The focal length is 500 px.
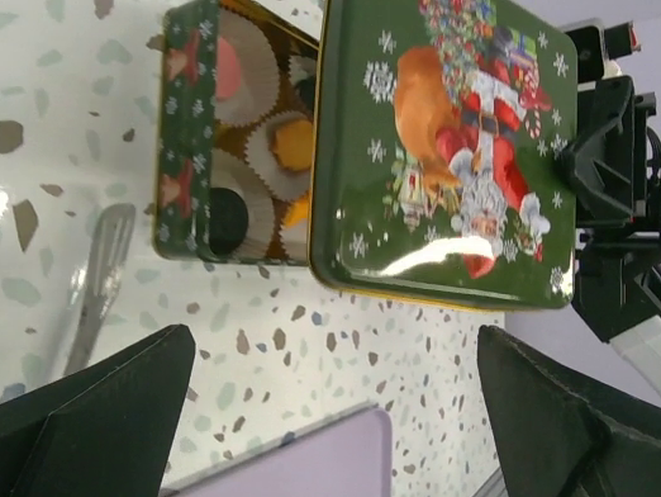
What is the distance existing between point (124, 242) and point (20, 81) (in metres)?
0.101

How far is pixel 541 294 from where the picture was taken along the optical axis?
0.259 meters

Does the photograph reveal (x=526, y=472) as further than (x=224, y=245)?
No

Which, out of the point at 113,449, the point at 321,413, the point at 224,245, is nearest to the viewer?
the point at 113,449

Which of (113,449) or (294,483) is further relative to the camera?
(294,483)

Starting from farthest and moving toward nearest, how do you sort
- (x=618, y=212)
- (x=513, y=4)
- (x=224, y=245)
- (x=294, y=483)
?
(x=294, y=483) > (x=224, y=245) > (x=618, y=212) > (x=513, y=4)

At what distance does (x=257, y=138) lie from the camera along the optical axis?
1.166 ft

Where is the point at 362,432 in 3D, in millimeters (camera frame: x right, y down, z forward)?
(34, 191, 508)

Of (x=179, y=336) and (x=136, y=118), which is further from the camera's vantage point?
(x=136, y=118)

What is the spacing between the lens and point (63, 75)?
0.283m

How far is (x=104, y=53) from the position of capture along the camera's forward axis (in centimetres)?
30.0

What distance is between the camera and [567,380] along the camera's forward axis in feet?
0.311

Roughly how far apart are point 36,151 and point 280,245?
16.7 centimetres

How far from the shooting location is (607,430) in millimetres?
71

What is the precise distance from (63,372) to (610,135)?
1.203ft

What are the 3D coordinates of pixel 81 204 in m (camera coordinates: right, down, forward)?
(-0.142, -0.025, 0.290)

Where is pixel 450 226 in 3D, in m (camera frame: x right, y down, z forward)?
(0.056, -0.010, 0.227)

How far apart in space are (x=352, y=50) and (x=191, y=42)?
0.146 meters

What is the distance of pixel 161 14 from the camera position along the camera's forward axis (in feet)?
1.080

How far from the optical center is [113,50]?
30.5cm

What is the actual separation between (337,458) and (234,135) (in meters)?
0.318

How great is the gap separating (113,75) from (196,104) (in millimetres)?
54

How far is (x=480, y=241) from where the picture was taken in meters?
0.237
